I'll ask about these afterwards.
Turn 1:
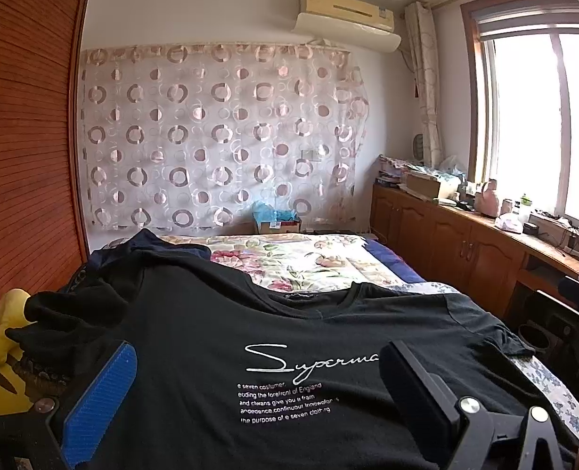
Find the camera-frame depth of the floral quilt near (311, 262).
1.3 meters.
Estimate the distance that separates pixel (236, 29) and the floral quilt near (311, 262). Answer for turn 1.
1.7 meters.
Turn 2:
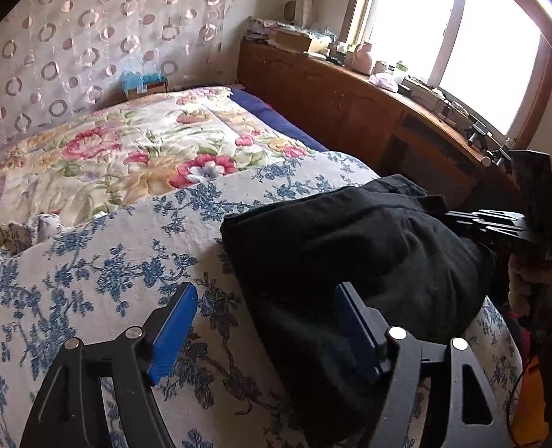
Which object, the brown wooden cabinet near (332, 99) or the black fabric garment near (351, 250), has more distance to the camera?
The brown wooden cabinet.
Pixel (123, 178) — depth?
0.6 meters.
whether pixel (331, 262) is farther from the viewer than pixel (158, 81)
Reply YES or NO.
NO.
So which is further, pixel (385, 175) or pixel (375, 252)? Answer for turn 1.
Pixel (385, 175).
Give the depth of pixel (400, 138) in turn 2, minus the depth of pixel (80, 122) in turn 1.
-0.6 meters.
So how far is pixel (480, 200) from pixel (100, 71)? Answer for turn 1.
2.7 meters.
